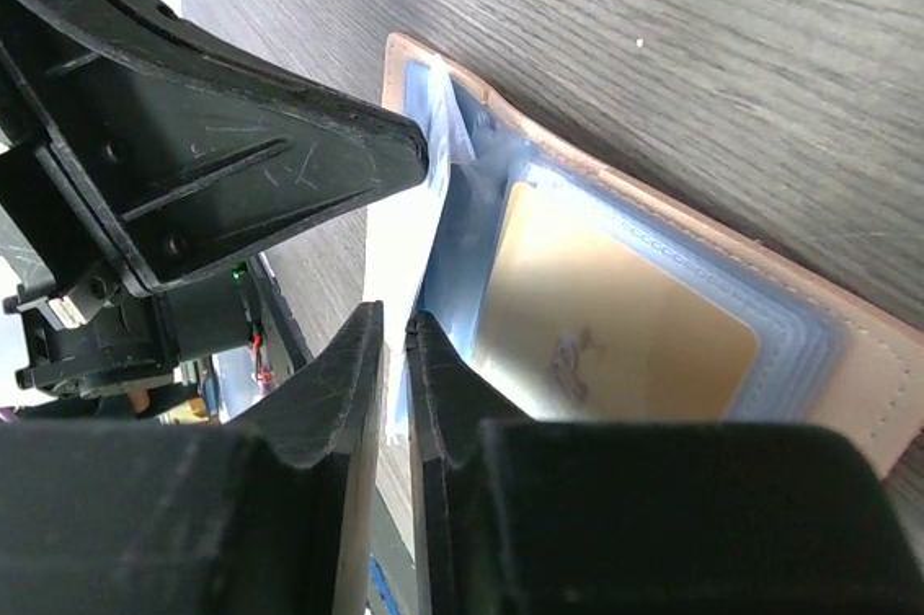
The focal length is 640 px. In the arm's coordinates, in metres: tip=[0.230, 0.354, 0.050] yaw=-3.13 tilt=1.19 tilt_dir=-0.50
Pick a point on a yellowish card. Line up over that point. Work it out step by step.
Yellowish card: at (591, 333)
Going straight down, the gripper lands at: (482, 299)
Gap right in the picture ~ 0.036 m
Gap up in the picture ~ 0.010 m (as if seen from straight overhead; perspective puts the point's pixel below the landing spot)
Picture right, in the arm's axes = (cos(yaw), sin(yaw)) = (cos(-3.13), sin(-3.13)) = (-1.000, -0.012)
Picture up, in the arm's axes = (-sin(yaw), cos(yaw)) = (0.012, -1.000)
Move = gap right * picture right + gap up * picture up = 0.036 * (-1.000, -0.012) + 0.010 * (0.012, -1.000) = (-0.036, -0.010) m
New position = tip + move = (0.230, 0.354) + (-0.036, -0.010) = (0.194, 0.344) m
Length of the move = sqrt((-0.036)**2 + (-0.010)**2) = 0.037 m
Lined up before moving (within 0.02 m)? 0.037 >= 0.02, so no
